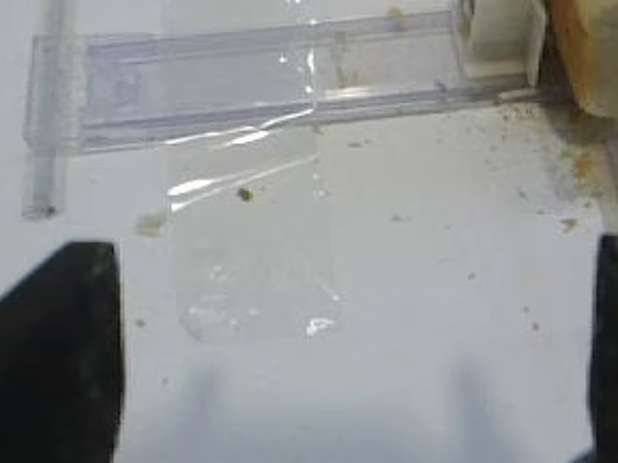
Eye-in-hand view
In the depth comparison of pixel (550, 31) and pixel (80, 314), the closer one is pixel (80, 314).
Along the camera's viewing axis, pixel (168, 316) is 296 mm out.
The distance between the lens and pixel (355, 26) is 333 mm.
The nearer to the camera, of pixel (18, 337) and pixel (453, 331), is pixel (18, 337).
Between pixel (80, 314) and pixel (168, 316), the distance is 191 mm.
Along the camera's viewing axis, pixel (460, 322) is 290 mm out.
